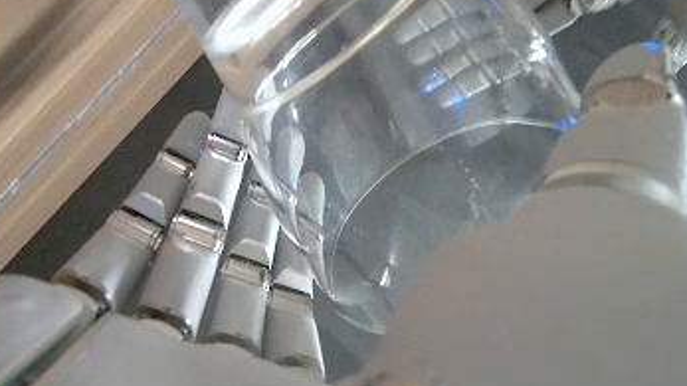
* **less depth (the spot at column 24, row 68 vs the spot at column 50, row 82):** The spot at column 24, row 68
* **dist the spot at column 58, row 26 to the spot at column 72, row 145:** 177mm
* **farther one between the spot at column 135, row 127 and the spot at column 14, row 216:** The spot at column 135, row 127
* **the spot at column 72, row 145 depth (from camera):** 296mm
* **distance between the spot at column 14, row 216 and the spot at column 135, row 127:** 220mm
* **the spot at column 66, row 46 depth value:** 165mm
* **true distance the spot at column 66, row 46 to the spot at column 24, row 68:** 23mm
* **the spot at column 58, row 26 distance from viewpoint:** 148mm
